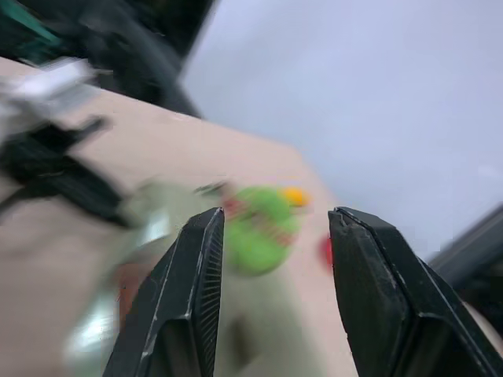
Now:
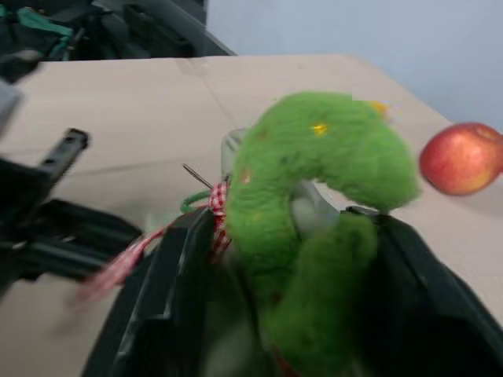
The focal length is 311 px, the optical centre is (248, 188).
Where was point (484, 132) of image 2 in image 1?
hidden
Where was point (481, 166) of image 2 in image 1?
hidden
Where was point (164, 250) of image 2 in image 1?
on the gripper
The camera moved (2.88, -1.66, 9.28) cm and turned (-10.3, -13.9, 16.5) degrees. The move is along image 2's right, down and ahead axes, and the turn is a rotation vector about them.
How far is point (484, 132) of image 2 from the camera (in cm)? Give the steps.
Same point in image 1: hidden, so can't triangulate
Estimated depth: about 35.8 cm
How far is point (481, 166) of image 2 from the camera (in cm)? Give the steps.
Same point in image 1: hidden, so can't triangulate
Estimated depth: about 34.8 cm
